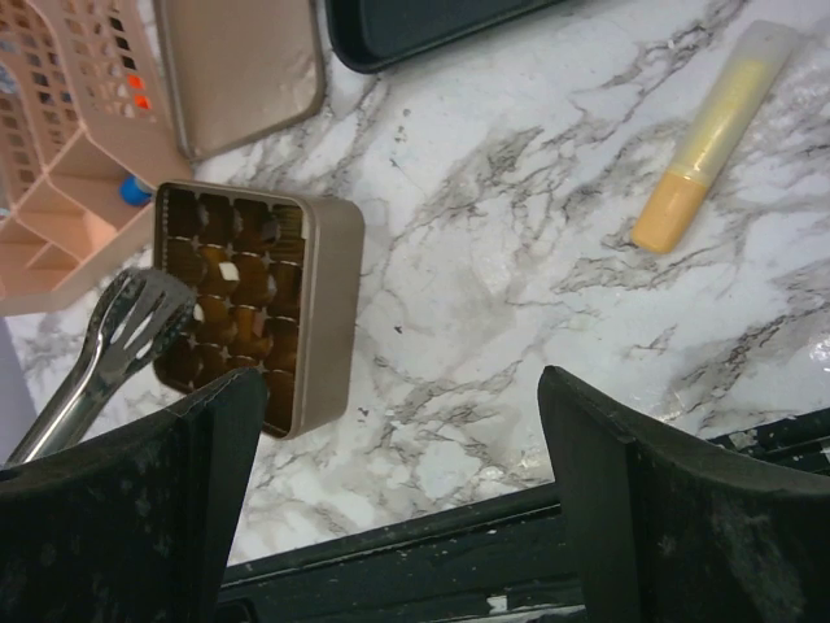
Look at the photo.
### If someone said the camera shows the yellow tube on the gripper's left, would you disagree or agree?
disagree

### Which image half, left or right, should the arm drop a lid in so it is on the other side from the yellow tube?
left

